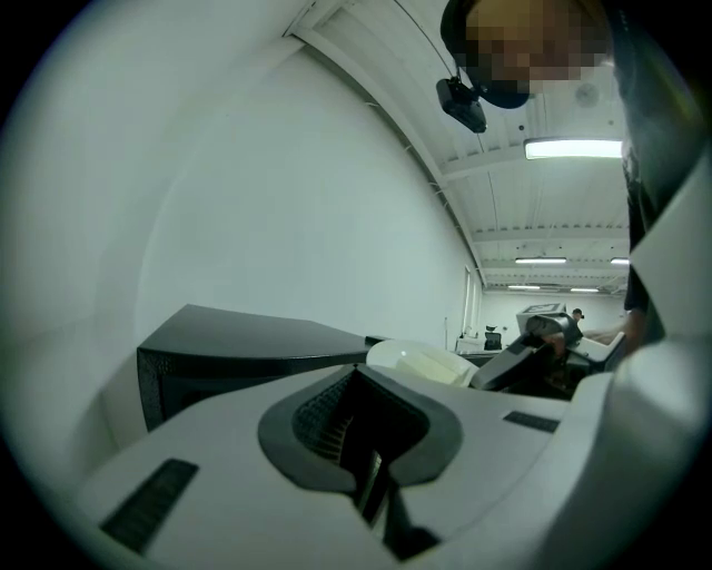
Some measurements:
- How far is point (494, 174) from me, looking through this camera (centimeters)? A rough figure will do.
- About 147 centimeters.
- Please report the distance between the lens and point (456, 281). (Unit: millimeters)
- About 2432 millimeters.
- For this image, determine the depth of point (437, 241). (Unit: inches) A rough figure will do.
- About 72 inches.
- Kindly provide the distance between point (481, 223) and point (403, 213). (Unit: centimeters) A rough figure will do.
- About 223 centimeters.
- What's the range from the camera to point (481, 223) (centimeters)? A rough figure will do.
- About 247 centimeters.
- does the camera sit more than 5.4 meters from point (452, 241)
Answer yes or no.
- No.
